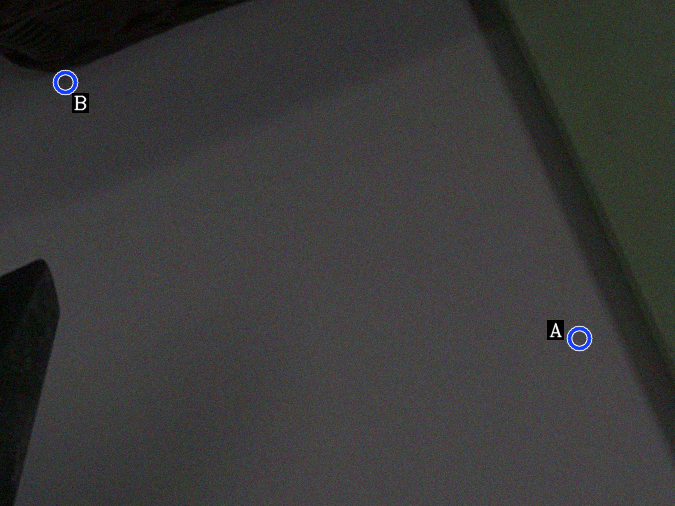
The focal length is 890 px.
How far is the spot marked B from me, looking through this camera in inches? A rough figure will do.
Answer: 13 inches
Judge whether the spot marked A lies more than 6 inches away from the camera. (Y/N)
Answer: Y
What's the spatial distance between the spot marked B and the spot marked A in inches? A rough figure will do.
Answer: 8 inches
